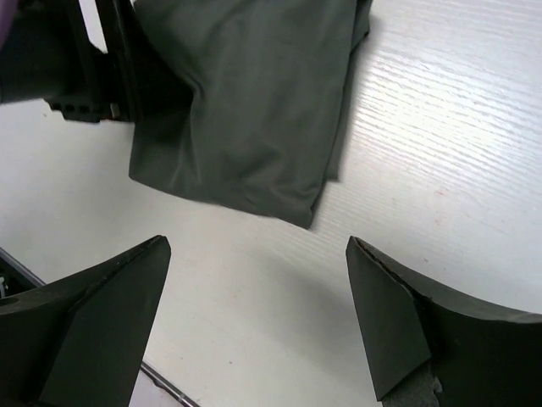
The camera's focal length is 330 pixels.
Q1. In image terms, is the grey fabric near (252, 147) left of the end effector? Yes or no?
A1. Yes.

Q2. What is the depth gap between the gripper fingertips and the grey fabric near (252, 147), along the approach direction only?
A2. 14.9 centimeters.

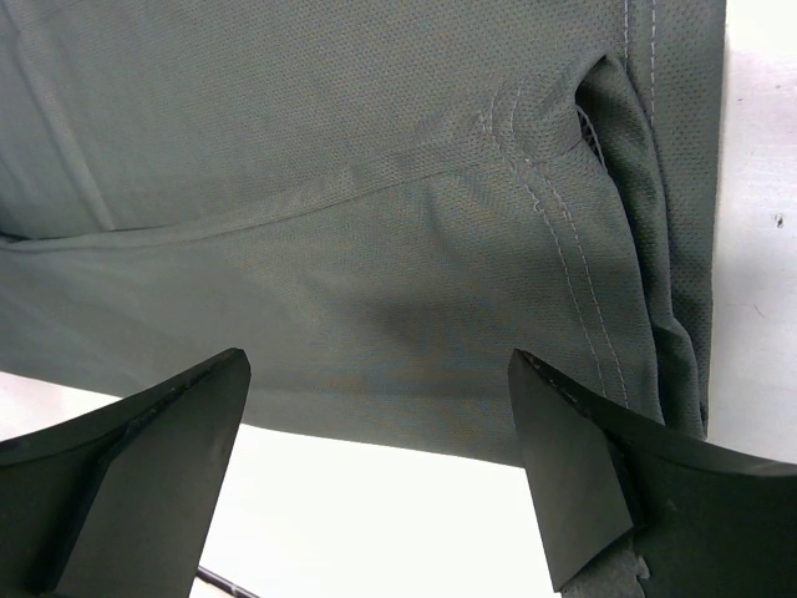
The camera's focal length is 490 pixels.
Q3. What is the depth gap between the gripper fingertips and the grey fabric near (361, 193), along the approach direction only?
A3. 6.1 centimeters.

